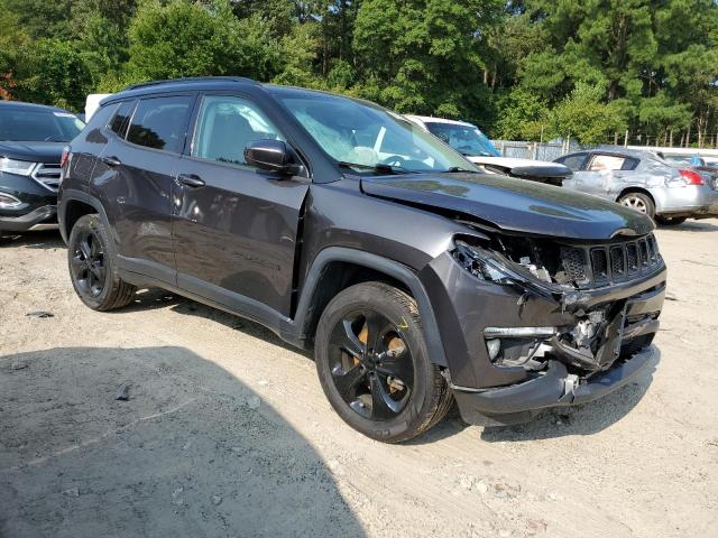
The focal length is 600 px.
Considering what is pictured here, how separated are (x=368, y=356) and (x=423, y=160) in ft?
4.80

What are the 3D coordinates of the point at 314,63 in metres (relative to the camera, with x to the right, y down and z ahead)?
(-3.58, -16.65, 48.84)

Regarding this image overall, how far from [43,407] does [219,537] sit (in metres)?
1.59

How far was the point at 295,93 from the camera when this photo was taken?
3.90 m

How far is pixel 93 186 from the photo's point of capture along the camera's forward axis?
4777 millimetres

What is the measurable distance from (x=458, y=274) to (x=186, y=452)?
159cm

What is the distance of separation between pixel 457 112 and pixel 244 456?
42.0 meters

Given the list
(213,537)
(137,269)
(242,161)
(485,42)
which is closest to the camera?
(213,537)

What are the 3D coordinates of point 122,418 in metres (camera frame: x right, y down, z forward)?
(-1.28, 0.81, 3.27)

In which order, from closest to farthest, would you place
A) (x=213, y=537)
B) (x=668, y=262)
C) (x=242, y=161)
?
(x=213, y=537), (x=242, y=161), (x=668, y=262)

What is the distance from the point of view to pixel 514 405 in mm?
2641

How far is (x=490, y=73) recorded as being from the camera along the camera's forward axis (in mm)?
50938

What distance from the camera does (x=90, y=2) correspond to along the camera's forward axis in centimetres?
4969

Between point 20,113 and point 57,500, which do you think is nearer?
point 57,500

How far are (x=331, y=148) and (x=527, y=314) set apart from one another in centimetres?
153

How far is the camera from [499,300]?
256 cm

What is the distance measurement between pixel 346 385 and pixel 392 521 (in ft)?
2.72

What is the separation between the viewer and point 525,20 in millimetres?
52688

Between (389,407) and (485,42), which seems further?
(485,42)

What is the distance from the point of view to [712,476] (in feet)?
9.73

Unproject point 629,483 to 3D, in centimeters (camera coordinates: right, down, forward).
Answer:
(129, 102, 288)

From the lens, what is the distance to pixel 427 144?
167 inches

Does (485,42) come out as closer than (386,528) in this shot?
No
